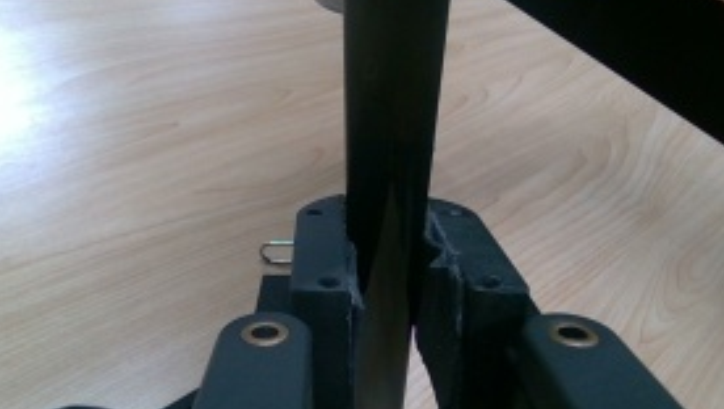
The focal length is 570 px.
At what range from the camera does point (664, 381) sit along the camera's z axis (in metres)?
0.34

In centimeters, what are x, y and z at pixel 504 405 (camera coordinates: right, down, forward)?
(2.1, 2.9, 8.3)

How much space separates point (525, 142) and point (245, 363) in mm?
444

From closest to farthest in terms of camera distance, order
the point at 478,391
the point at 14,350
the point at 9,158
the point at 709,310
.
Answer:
1. the point at 478,391
2. the point at 14,350
3. the point at 9,158
4. the point at 709,310

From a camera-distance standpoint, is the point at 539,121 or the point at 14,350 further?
the point at 539,121

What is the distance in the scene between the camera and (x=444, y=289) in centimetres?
8.7

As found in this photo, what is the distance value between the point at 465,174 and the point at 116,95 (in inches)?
9.58

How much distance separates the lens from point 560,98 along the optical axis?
1.837ft

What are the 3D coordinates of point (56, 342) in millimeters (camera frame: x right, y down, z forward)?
(-130, 59, 231)

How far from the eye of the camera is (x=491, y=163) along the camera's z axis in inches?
17.33

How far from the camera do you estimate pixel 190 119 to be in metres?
0.36

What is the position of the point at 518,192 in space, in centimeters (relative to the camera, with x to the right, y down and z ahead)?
(11.3, -0.8, 42.4)

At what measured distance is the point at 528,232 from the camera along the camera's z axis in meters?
0.39

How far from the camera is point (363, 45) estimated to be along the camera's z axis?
7.9 cm

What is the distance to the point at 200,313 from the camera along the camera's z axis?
26.4cm

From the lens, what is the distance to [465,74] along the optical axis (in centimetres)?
53.4

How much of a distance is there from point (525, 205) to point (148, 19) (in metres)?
0.31

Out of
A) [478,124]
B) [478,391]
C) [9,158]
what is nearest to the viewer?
[478,391]

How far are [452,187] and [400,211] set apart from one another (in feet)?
1.04

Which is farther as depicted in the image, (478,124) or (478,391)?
(478,124)

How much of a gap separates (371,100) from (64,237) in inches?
9.42

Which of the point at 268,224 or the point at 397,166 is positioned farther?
the point at 268,224
